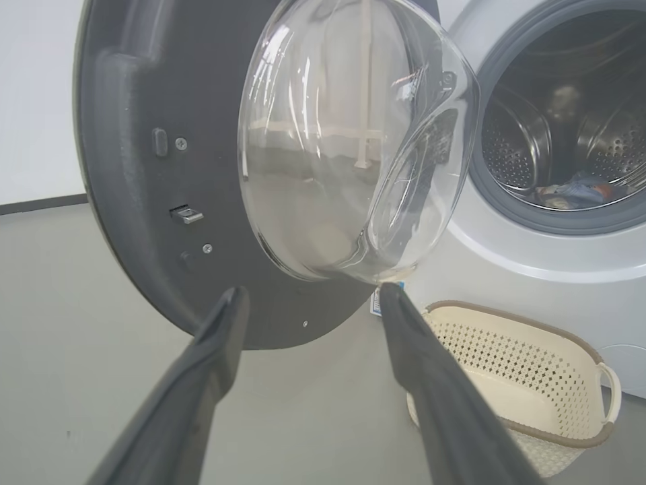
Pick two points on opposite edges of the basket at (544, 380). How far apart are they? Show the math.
Physical size ≈ 24.0 cm
Edge pixels: (492, 310), (594, 447)
Size in the image = √((594 − 492)² + (447 − 310)²) = 171 px
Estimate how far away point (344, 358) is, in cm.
66.2
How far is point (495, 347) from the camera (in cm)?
59.7
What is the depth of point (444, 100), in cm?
29.5
